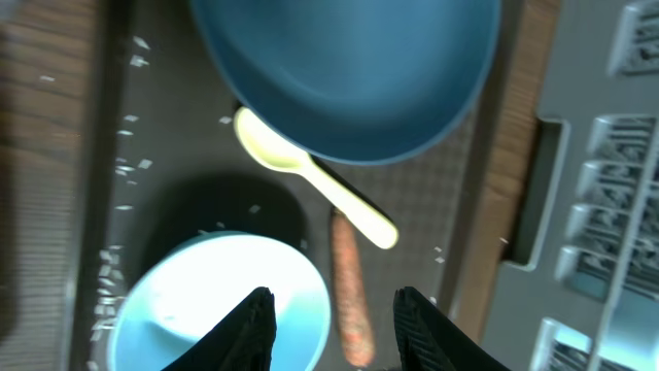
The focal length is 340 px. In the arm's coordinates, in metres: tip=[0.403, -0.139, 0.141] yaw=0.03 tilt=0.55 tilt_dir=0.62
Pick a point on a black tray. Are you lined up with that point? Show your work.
Black tray: at (191, 196)
Spot straight below the gripper: (232, 204)
Offset right in the picture: about -0.025 m
Offset up in the picture: about 0.007 m
Picture right, in the arm's axes = (cos(yaw), sin(yaw)) = (cos(0.03), sin(0.03)) = (1.000, 0.030)
Picture up, in the arm's axes = (-sin(yaw), cos(yaw)) = (-0.030, 1.000)
Move = offset right * picture right + offset up * picture up = -0.025 * (1.000, 0.030) + 0.007 * (-0.030, 1.000) = (-0.025, 0.006) m
New position = tip + move = (0.403, -0.139) + (-0.025, 0.006) = (0.378, -0.133) m
Distance to move = sqrt((-0.025)^2 + 0.006^2) = 0.026 m
Lined up (within 0.02 m)? 0.026 >= 0.02, so no
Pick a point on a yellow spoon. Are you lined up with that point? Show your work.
Yellow spoon: at (275, 154)
Spot straight below the gripper: (232, 204)
Offset right in the picture: about 0.028 m
Offset up in the picture: about 0.033 m
Picture right, in the arm's axes = (cos(yaw), sin(yaw)) = (cos(0.03), sin(0.03)) = (1.000, 0.030)
Picture up, in the arm's axes = (-sin(yaw), cos(yaw)) = (-0.030, 1.000)
Move = offset right * picture right + offset up * picture up = 0.028 * (1.000, 0.030) + 0.033 * (-0.030, 1.000) = (0.027, 0.034) m
New position = tip + move = (0.403, -0.139) + (0.027, 0.034) = (0.430, -0.105) m
Distance to move = sqrt(0.027^2 + 0.034^2) = 0.043 m
Lined up (within 0.02 m)? 0.043 >= 0.02, so no
